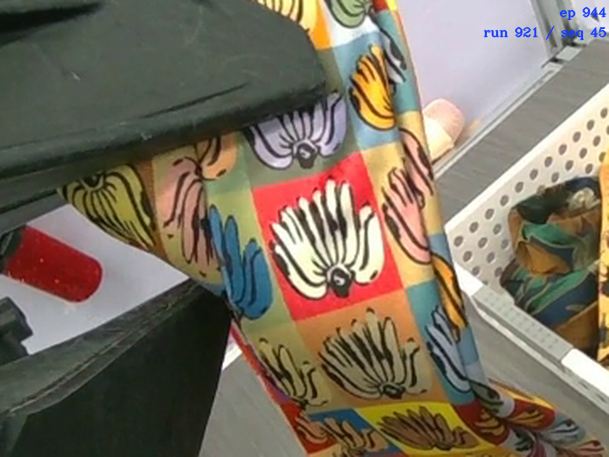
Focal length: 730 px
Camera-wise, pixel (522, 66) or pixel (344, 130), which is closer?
pixel (344, 130)
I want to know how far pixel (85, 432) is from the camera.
3.9 in
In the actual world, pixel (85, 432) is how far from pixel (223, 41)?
2.4 in
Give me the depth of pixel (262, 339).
4.8 in
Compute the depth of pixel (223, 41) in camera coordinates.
4.7 in
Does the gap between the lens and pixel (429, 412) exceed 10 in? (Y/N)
N
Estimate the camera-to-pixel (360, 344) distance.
4.6 in
